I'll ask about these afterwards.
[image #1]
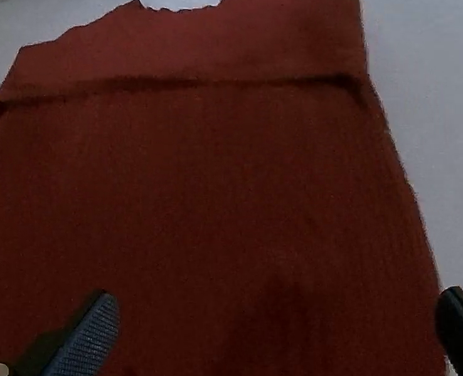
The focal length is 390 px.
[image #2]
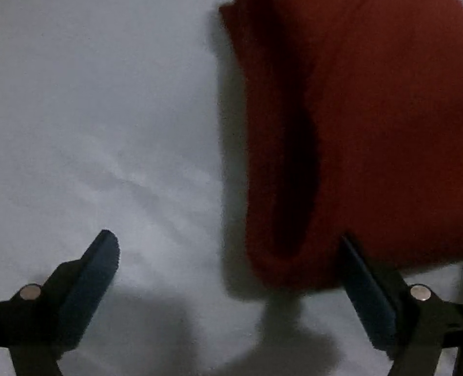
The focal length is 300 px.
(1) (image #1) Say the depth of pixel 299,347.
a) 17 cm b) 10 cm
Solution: a) 17 cm
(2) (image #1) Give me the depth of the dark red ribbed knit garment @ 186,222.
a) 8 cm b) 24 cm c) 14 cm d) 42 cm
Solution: b) 24 cm
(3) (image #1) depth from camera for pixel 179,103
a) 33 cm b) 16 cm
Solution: a) 33 cm
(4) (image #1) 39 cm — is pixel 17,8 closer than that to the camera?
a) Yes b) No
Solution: b) No
